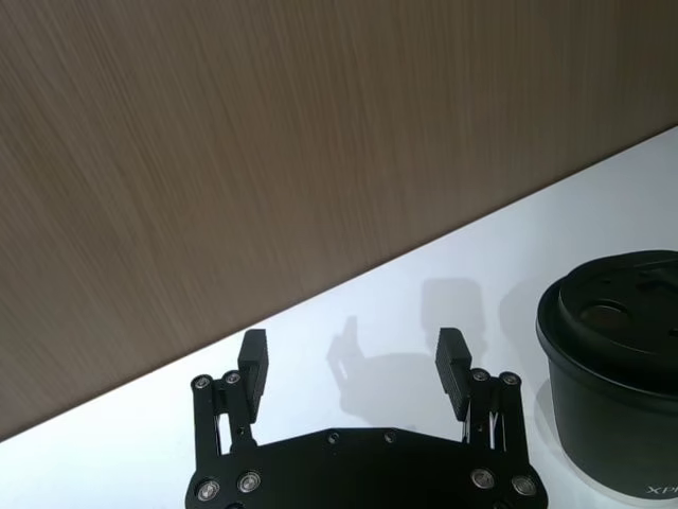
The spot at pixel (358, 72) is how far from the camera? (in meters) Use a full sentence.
The range from the camera to the spot at pixel (358, 72) is 0.363 m.
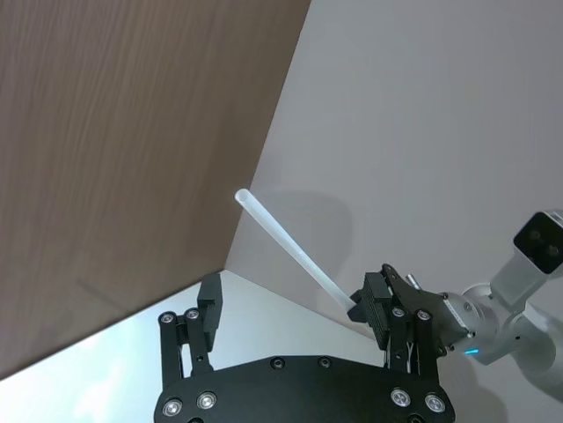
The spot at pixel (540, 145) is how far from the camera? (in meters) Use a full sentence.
The range from the camera to the spot at pixel (540, 145) is 0.590 m.
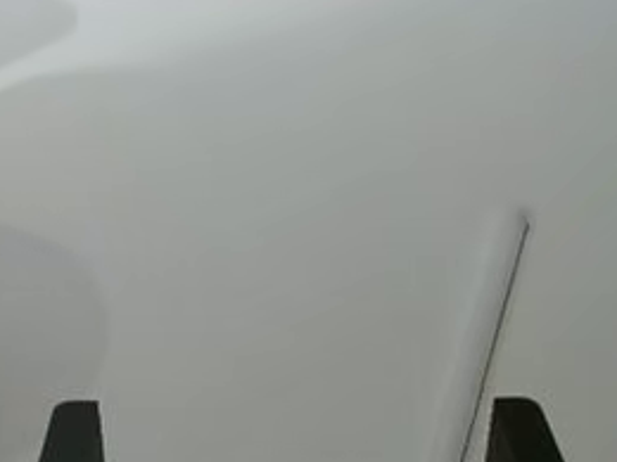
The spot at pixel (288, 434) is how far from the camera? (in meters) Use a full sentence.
The range from the camera to the spot at pixel (288, 434) is 0.239 m.
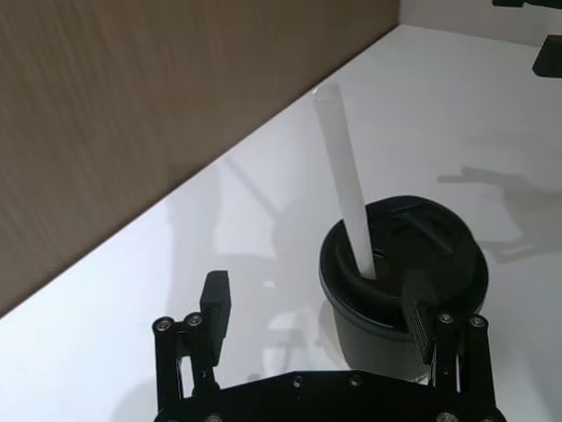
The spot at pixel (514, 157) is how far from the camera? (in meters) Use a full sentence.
The range from the camera to the spot at pixel (514, 157) is 0.434 m.
